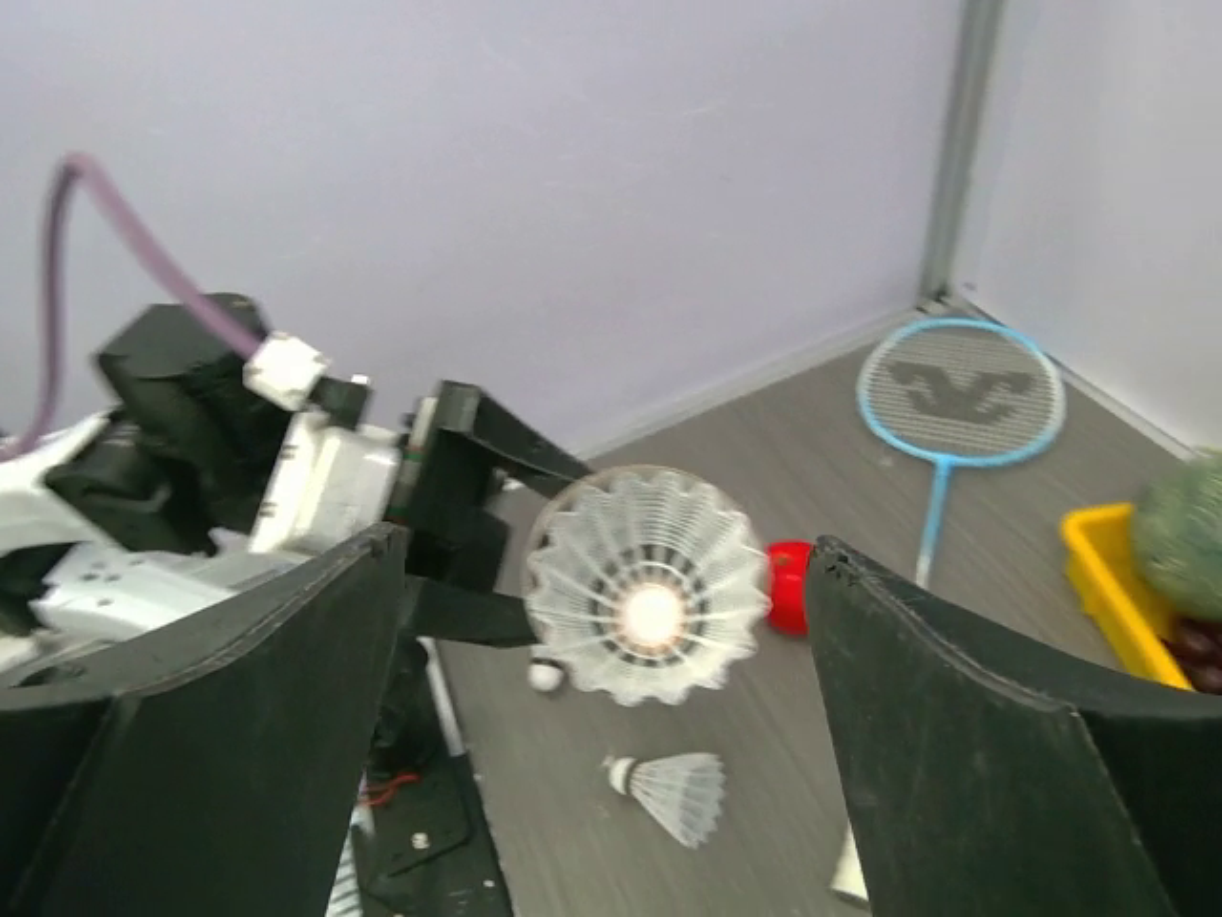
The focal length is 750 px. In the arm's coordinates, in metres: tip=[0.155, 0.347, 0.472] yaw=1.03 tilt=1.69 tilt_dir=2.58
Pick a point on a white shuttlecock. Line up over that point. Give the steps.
White shuttlecock: at (646, 568)
Going straight down, the gripper lands: below the picture
Error right in the picture: about 0.003 m
Error up in the picture: about 0.044 m
Picture right, in the arm's axes = (cos(yaw), sin(yaw)) = (cos(1.03), sin(1.03)) = (0.515, 0.857)
Picture up, in the arm's axes = (-sin(yaw), cos(yaw)) = (-0.857, 0.515)
Move = error right * picture right + error up * picture up = 0.003 * (0.515, 0.857) + 0.044 * (-0.857, 0.515) = (-0.036, 0.025) m
New position = tip + move = (0.155, 0.347) + (-0.036, 0.025) = (0.119, 0.372) m
Length of the move = sqrt((-0.036)^2 + 0.025^2) = 0.044 m
Lined up to begin with (within 0.02 m)? 0.044 >= 0.02, so no
